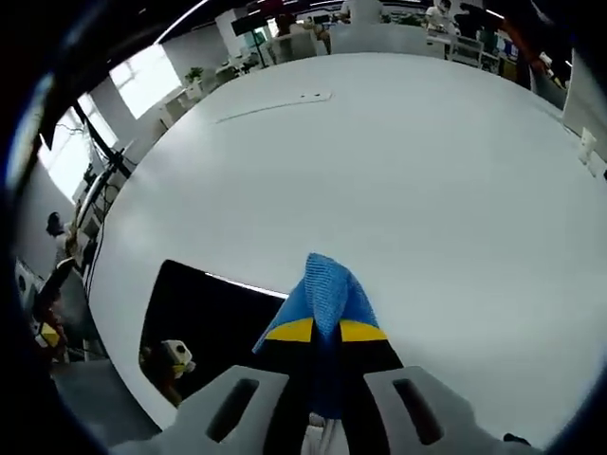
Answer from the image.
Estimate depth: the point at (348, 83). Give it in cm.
37.6 cm

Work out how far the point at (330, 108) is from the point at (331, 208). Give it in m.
0.231 m

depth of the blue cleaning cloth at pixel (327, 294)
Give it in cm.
9.8 cm

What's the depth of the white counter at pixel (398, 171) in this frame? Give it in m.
0.195 m

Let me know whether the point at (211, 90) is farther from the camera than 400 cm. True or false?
false

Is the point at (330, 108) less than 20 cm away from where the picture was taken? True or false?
false

